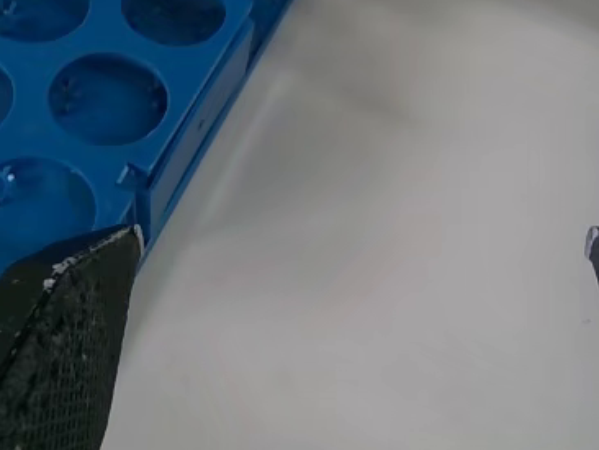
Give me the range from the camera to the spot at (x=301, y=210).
21 cm
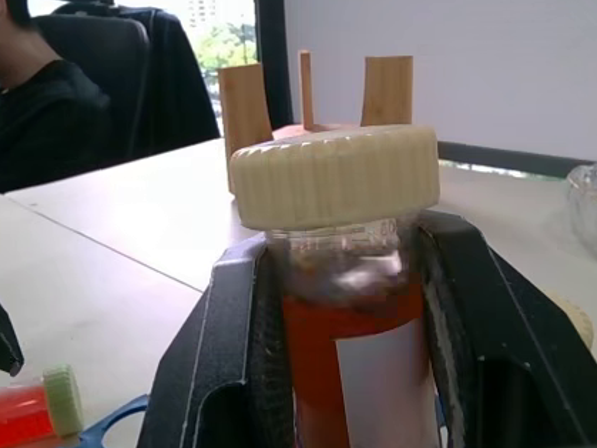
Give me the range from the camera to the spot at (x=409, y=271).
9 cm
